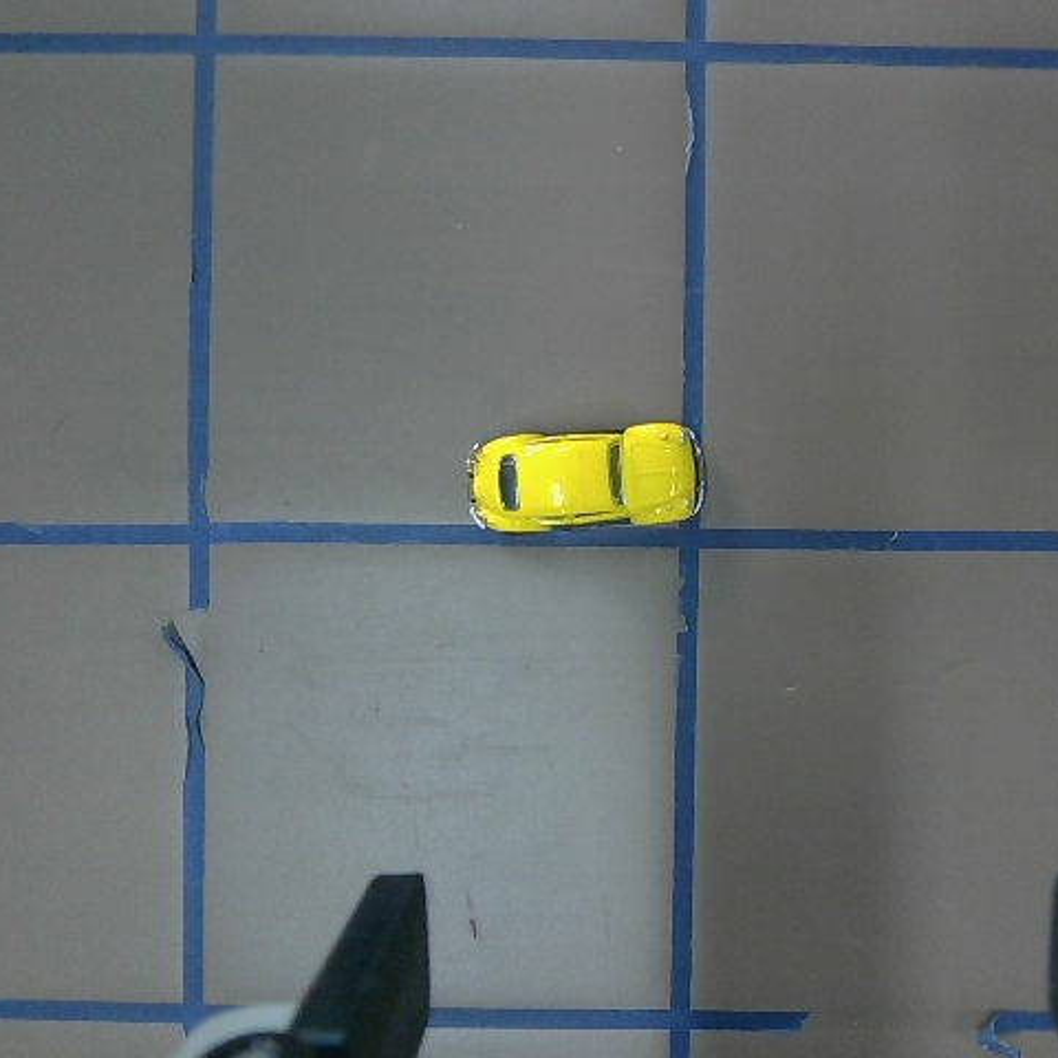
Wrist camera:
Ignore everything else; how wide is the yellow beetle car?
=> 1.7 in
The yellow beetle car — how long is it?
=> 4.4 in
